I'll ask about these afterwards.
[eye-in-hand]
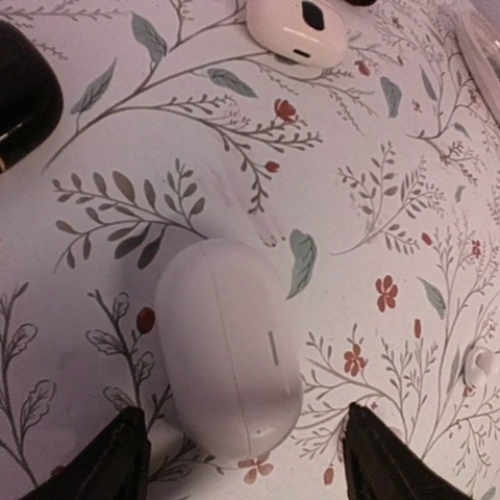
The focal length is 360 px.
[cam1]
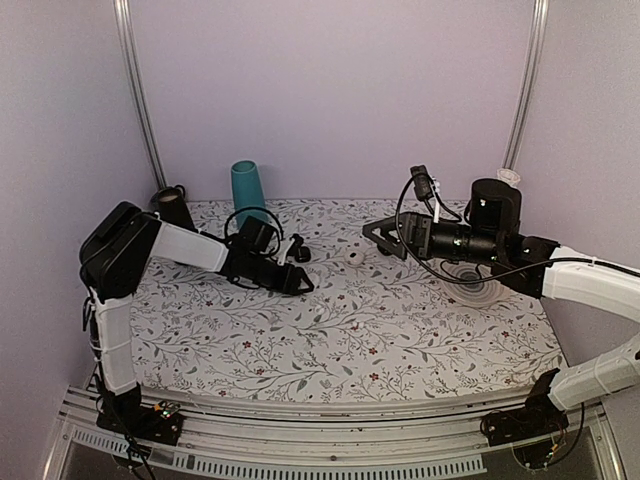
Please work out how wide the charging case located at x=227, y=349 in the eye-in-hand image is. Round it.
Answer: 4 cm.
